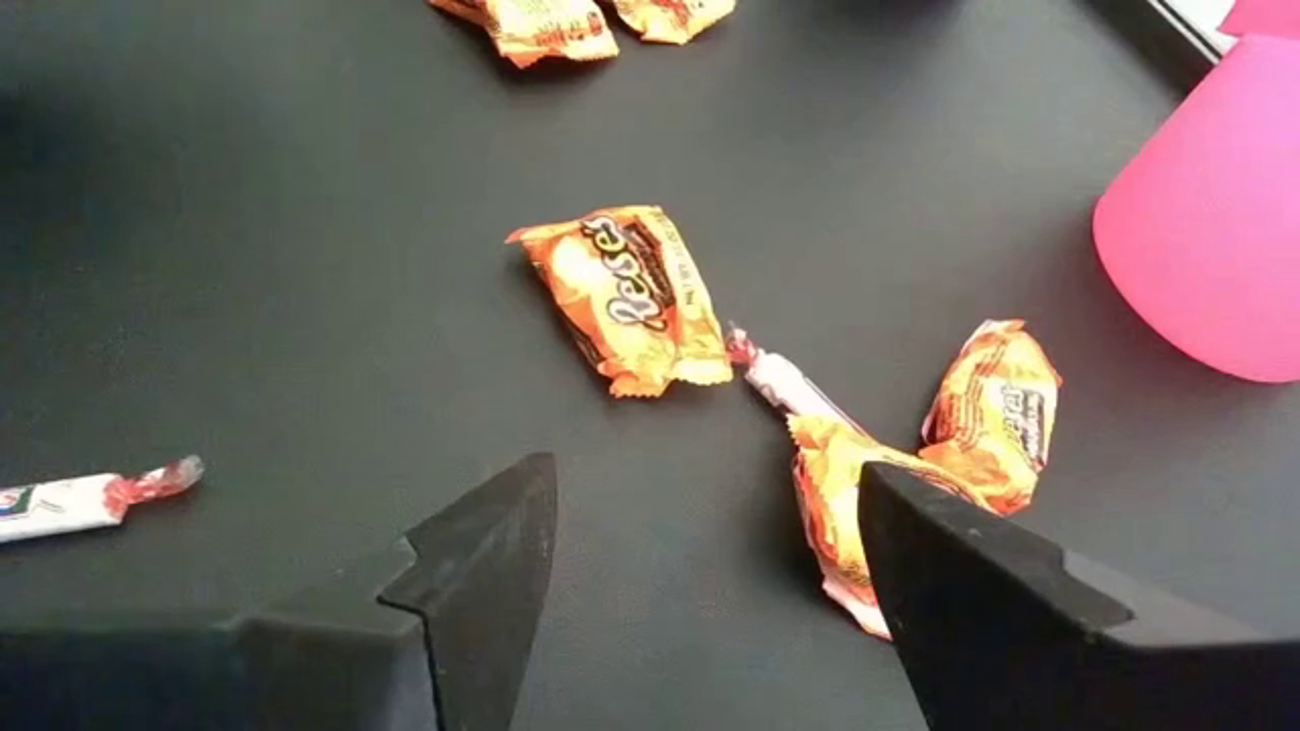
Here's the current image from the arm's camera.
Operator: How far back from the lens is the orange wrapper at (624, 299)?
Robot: 20.1 cm.
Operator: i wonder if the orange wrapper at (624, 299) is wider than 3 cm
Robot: Yes.
